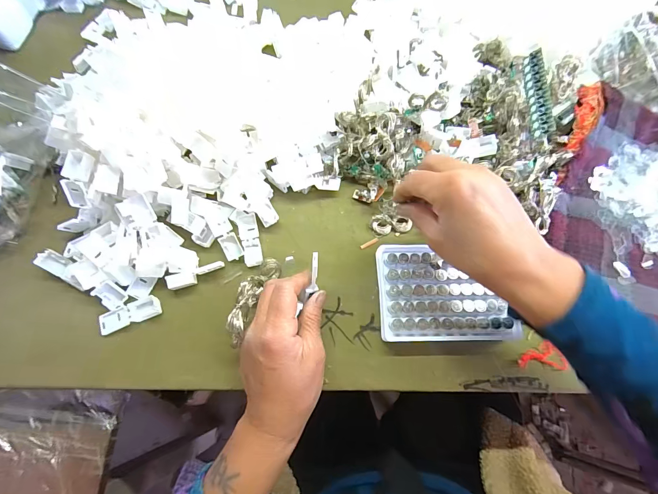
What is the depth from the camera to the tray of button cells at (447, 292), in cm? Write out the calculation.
Edge pixels: (380, 323), (521, 323)
Real size parallel to the image plane ~ 13.9 cm
Size in pixels = 521 - 380 = 141 px
Focal length ~ 330 px
Depth = focal length * real size / size in pixels = 330 * 13.9 / 141 = 32.5 cm
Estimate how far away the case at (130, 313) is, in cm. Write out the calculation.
Edge pixels: (99, 327), (160, 303)
Real size parallel to the image plane ~ 6.3 cm
Size in pixels = sqrt((160 - 99)**2 + (327 - 303)**2) = 66 px
Depth = focal length * real size / size in pixels = 330 * 6.3 / 66 = 31.5 cm
